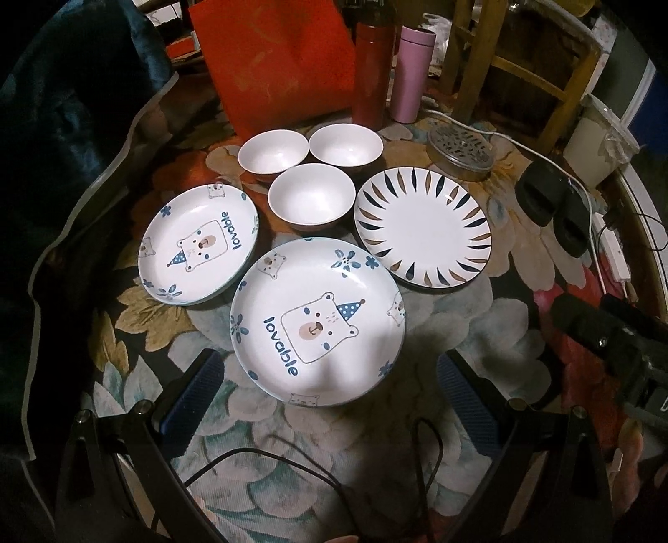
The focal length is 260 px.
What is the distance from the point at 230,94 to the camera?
0.324 metres

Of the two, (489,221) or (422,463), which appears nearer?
(422,463)

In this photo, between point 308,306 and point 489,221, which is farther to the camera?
point 489,221

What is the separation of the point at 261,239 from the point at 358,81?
32.4cm

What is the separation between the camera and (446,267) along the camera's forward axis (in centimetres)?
31.8

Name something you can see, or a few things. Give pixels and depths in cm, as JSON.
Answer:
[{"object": "pink flask", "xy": [411, 75], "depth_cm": 35.3}, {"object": "small bear plate", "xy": [199, 243], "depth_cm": 32.6}, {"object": "red bag", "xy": [278, 63], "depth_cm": 29.7}, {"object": "larger bear plate", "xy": [317, 320], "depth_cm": 28.8}, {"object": "red flask", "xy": [370, 75], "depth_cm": 33.3}, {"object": "leaf-pattern plate", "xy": [423, 226], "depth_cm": 34.8}]

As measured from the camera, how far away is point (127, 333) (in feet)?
0.909

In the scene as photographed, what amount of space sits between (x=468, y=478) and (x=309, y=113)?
63.6 centimetres

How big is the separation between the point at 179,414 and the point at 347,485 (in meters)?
0.245

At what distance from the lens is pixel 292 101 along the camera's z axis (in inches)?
14.85

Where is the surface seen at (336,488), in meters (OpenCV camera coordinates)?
(0.004, 0.232, 0.214)

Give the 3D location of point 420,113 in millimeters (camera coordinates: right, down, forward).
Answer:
(202, -383, 483)

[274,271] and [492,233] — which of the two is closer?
[274,271]

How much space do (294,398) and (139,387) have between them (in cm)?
22.4

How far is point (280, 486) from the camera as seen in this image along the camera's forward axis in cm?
21.4

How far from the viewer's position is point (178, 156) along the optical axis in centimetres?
41.9

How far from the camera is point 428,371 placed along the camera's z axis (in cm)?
27.2

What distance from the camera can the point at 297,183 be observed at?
0.338 m
